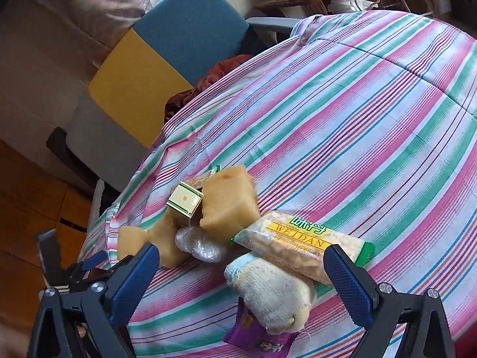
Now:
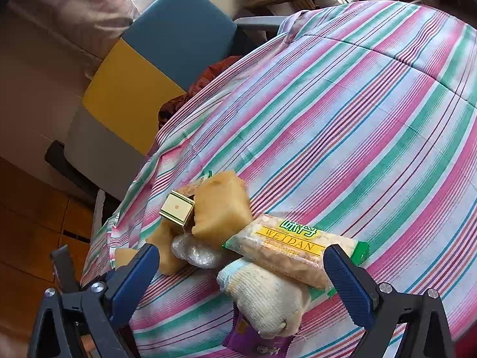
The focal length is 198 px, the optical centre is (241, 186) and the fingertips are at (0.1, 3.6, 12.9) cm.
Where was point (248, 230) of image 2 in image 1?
[258, 224]
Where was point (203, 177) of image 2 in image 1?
[210, 171]
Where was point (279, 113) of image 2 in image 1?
[290, 113]
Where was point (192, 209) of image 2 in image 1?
[200, 201]
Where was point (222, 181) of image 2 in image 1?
[232, 175]
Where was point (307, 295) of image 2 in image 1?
[314, 291]
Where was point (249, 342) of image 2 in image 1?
[252, 338]
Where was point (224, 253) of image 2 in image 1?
[229, 247]
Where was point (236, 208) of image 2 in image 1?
[246, 203]
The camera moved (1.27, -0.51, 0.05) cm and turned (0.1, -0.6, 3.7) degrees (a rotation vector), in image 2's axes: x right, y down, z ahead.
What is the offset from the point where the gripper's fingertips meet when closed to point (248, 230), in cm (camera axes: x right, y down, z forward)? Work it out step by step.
Same point in image 1: (258, 224)
Lens distortion: small
With the camera's turn undone = (258, 224) rotated by (-0.1, 0.6, -3.7) degrees = (263, 223)
Disparity in x = 263 − 248 = 15 px
Pixels from centre = 263 − 241 = 22 px
Depth = (focal length × move right − pixels from centre × move ahead) / disparity = (198 × 1.27 − 22 × 0.05) / 15 = (251.46 − 1.1) / 15 = 250.36 / 15 = 16.7 cm
Right of the camera = (x − centre x) × depth / focal length = (248 − 241) × 16.7 / 198 = 0.6 cm
Down from the camera = (y − centre y) × depth / focal length = (230 − 186) × 16.7 / 198 = 3.7 cm
Offset = (right, down, depth) − fingertips = (0.6, 3.7, 16.7) − (0.1, 3.6, 12.9) = (0.5, 0.1, 3.8) cm
Would the fingertips close on that exact spot? no
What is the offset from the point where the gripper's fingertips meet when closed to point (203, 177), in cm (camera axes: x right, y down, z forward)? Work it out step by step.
Same point in image 1: (210, 171)
Lens distortion: small
With the camera's turn undone = (210, 171) rotated by (-0.1, 0.6, -3.7) degrees = (211, 173)
Disparity in x = 211 − 203 = 8 px, too small to triangulate
Estimated depth ≈ 28.3 cm
Right of the camera = (x − centre x) × depth / focal length = (203 − 241) × 28.3 / 198 = -5.4 cm
Down from the camera = (y − centre y) × depth / focal length = (177 − 186) × 28.3 / 198 = -1.3 cm
Offset = (right, down, depth) − fingertips = (-5.4, -1.3, 28.3) − (0.1, 3.6, 12.9) = (-5.5, -4.9, 15.4) cm
Would the fingertips close on that exact spot? no
